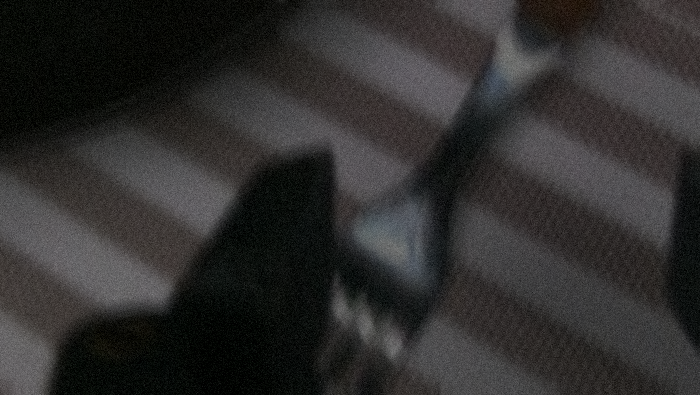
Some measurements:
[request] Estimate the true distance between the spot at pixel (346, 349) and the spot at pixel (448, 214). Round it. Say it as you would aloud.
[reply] three centimetres
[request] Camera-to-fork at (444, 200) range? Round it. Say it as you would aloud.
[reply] fifteen centimetres
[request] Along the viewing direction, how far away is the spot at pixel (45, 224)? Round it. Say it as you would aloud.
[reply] sixteen centimetres
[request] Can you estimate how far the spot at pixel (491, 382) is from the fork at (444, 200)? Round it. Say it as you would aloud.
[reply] four centimetres
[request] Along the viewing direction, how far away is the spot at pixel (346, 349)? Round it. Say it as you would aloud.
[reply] fifteen centimetres
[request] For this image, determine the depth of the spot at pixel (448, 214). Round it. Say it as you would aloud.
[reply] fifteen centimetres
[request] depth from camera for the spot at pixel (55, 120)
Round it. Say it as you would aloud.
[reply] fourteen centimetres
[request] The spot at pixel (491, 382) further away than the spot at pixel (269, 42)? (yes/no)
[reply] no
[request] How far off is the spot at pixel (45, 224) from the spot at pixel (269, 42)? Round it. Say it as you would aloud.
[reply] six centimetres
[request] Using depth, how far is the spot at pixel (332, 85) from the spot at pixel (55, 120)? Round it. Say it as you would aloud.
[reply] five centimetres
